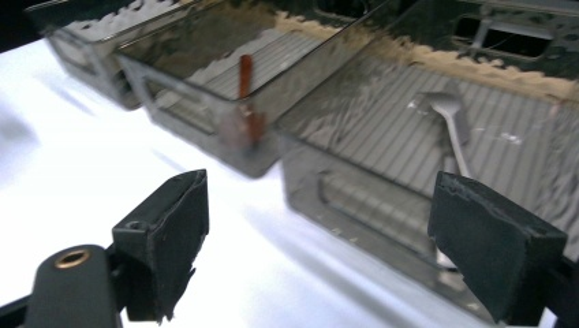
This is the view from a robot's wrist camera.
Looking through the camera, point x=164, y=226 is about 0.065 metres away.
Of point x=425, y=125 and point x=71, y=28, the shallower in depth is point x=425, y=125.
The spoon located at x=452, y=119 has a depth from the camera of 0.248 metres.
From the lens, point x=571, y=107 is about 0.259 metres away.
The image puts point x=440, y=34 at a depth of 0.316 metres.
